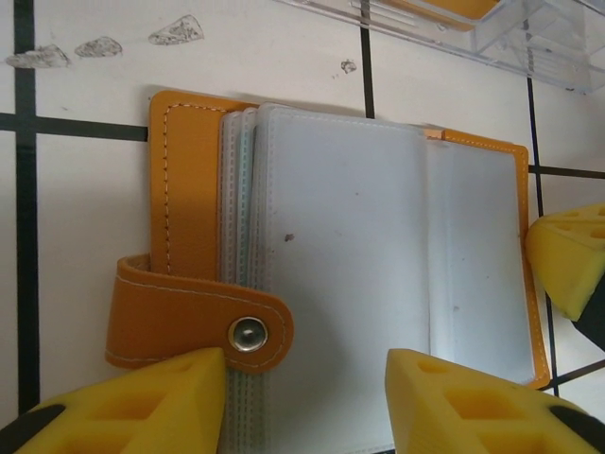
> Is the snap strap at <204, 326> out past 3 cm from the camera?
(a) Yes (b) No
(a)
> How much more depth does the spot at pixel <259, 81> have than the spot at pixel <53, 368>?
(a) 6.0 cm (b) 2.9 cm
(b)
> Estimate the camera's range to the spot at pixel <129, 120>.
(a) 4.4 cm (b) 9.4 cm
(b)
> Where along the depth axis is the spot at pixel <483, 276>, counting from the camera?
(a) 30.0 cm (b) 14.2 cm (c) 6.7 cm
(b)
